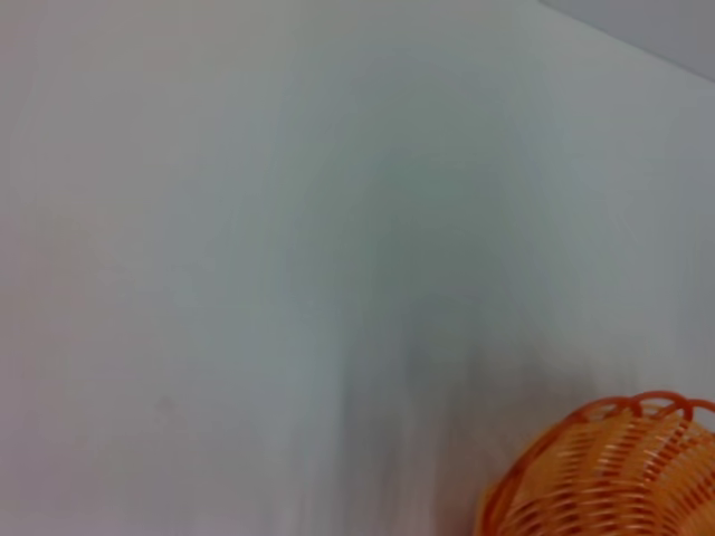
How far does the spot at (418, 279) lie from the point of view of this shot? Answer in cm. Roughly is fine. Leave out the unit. 27
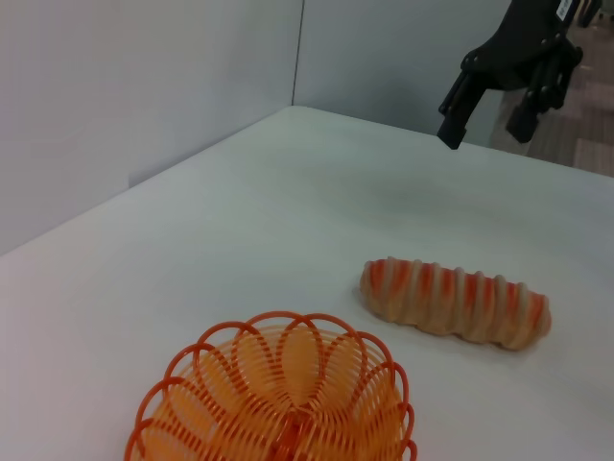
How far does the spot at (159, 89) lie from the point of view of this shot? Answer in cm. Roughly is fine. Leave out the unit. 59
